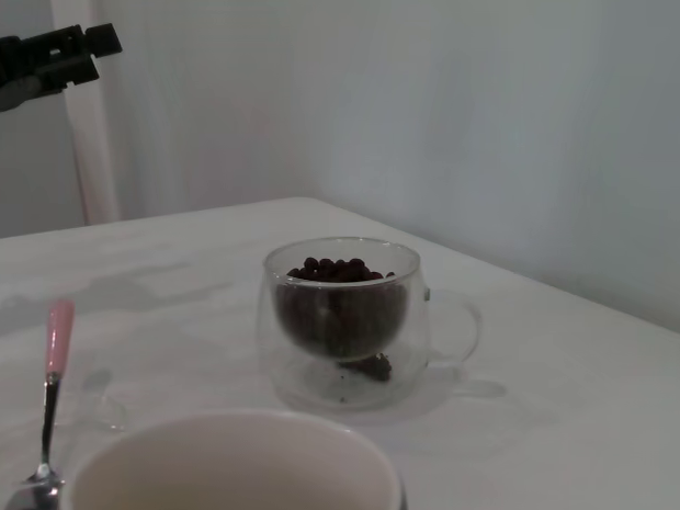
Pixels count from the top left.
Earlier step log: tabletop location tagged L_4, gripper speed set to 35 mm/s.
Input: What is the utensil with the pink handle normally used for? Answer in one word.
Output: Stirring
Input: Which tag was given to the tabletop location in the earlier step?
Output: The tabletop location was tagged L_4.
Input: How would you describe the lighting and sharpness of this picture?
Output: Dim and slightly blurry
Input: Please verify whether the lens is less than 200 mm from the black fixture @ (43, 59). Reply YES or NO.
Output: NO
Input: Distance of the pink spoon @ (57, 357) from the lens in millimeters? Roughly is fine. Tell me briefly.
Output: The pink spoon @ (57, 357) sits about 371 mm away.
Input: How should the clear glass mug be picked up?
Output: Gently, keeping it upright
